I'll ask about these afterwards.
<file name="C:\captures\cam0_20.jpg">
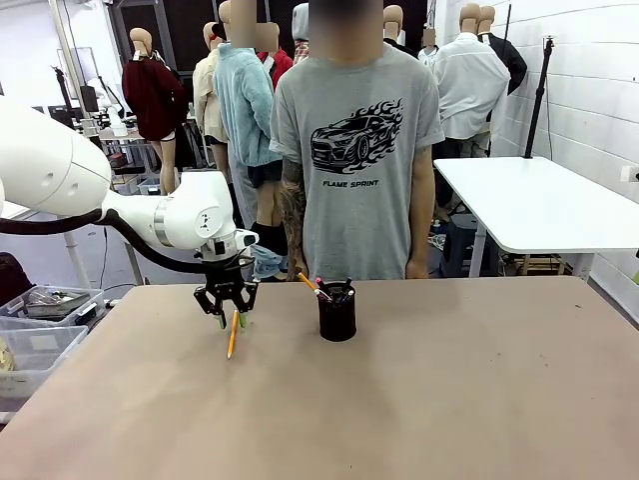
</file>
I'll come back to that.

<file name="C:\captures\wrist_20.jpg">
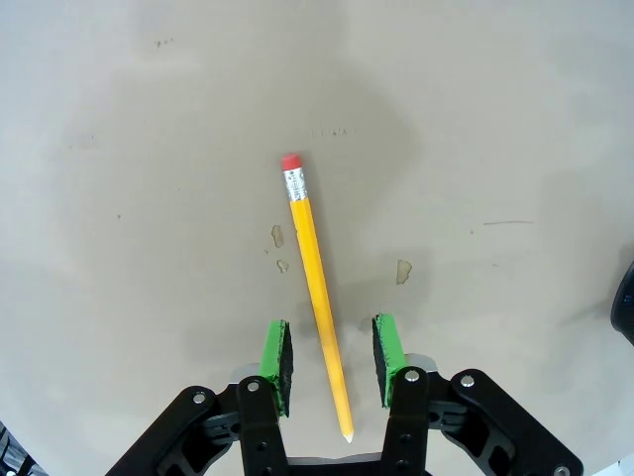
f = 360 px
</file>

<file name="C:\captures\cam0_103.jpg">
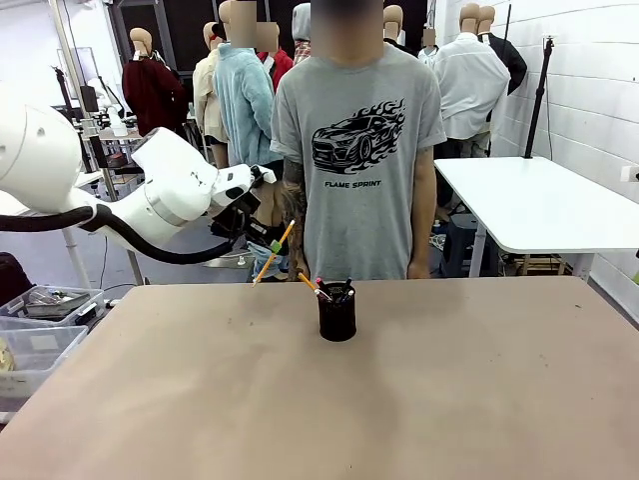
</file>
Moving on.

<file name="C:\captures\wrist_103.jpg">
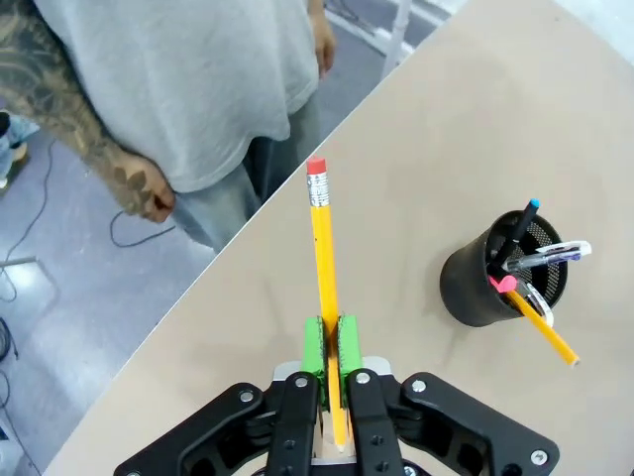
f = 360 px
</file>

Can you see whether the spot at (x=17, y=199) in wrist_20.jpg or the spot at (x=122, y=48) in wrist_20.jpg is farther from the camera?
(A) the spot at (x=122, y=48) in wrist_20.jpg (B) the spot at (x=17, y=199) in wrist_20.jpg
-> B
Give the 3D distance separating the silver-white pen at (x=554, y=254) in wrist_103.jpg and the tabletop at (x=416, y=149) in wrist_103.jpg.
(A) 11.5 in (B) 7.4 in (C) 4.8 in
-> B
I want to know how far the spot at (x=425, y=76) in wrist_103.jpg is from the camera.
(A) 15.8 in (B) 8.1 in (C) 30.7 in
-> A
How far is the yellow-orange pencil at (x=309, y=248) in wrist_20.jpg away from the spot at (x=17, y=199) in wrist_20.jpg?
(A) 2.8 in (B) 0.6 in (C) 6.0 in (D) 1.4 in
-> C
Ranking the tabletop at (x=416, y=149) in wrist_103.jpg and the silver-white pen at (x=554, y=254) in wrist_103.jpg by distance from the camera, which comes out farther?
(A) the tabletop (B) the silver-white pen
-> A
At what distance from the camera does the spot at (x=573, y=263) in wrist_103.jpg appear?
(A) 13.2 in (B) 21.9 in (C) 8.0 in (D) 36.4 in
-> A
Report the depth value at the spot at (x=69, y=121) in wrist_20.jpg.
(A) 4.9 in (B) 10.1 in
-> A
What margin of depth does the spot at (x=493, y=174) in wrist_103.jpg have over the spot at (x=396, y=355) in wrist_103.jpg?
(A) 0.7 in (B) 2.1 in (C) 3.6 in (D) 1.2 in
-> B
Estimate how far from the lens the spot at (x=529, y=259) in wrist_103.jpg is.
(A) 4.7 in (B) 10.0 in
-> B
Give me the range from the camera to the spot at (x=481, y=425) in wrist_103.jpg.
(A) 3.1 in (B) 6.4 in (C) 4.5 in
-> A
